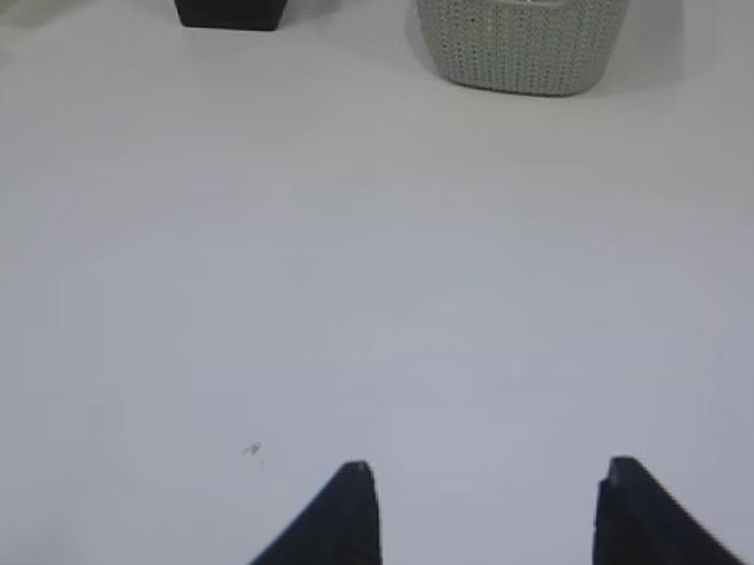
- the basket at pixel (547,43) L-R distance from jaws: Right by 5 cm.
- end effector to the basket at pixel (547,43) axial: 44 cm.
